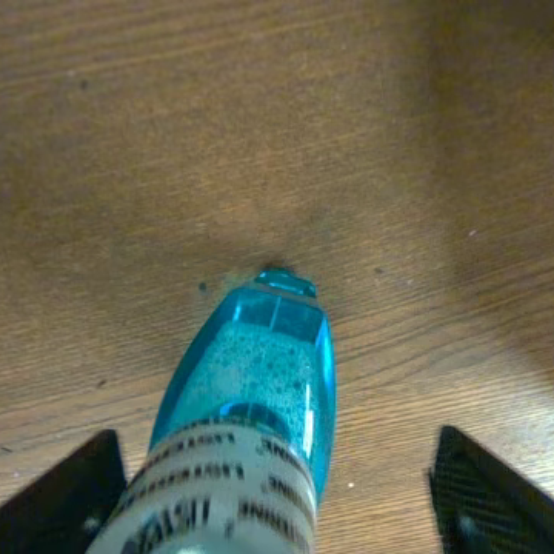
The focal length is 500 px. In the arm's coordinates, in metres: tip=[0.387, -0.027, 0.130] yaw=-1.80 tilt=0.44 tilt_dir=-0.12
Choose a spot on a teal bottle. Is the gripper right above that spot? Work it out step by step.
Teal bottle: pixel (250, 377)
Going straight down, the gripper lands at: (277, 454)
Error right in the picture ≈ -0.006 m
Error up in the picture ≈ 0.015 m
Picture right, in the arm's axes = (cos(yaw), sin(yaw)) = (cos(-1.80), sin(-1.80)) = (-0.227, -0.974)
Picture up, in the arm's axes = (-sin(yaw), cos(yaw)) = (0.974, -0.227)
Move = error right × picture right + error up × picture up = -0.006 × (-0.227, -0.974) + 0.015 × (0.974, -0.227) = (0.016, 0.002) m
New position = tip + move = (0.387, -0.027) + (0.016, 0.002) = (0.403, -0.025) m
Length of the move = √(0.016² + 0.002²) = 0.016 m
Lined up (within 0.02 m)? 0.016 < 0.02, so yes
